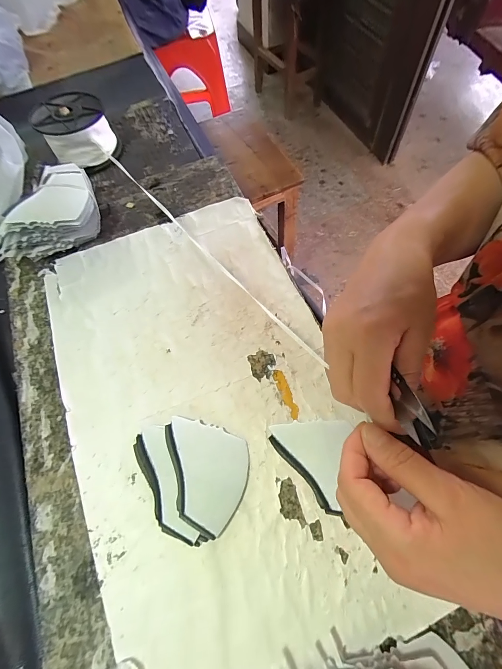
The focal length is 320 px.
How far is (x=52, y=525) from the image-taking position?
255 mm

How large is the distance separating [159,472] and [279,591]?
127mm

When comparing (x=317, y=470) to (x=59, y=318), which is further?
(x=59, y=318)

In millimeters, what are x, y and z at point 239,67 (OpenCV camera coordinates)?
(-75, -1707, 2074)

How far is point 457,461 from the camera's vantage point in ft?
0.992

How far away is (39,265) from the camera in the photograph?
378 mm

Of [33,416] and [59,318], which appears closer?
[33,416]

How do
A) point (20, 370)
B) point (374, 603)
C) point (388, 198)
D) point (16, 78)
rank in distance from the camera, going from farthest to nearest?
point (388, 198) > point (16, 78) > point (20, 370) > point (374, 603)

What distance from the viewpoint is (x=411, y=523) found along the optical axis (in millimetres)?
168

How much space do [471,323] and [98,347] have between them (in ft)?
1.176

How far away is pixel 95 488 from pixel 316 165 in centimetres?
164.4

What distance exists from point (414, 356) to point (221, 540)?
198mm

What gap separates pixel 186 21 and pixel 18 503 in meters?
1.495

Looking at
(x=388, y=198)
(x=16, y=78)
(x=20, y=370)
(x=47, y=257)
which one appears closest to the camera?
(x=20, y=370)

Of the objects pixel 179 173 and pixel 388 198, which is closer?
pixel 179 173

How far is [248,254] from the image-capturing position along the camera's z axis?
0.366 m

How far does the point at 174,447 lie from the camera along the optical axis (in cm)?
27.0

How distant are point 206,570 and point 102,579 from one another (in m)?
0.079

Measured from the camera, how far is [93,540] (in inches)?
9.80

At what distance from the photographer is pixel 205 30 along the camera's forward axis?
1232mm

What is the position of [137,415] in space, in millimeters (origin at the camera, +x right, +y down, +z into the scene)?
(-104, 75, 291)

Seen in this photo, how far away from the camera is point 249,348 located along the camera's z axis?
0.314 m

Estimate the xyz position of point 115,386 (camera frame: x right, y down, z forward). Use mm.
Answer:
(-129, 50, 305)
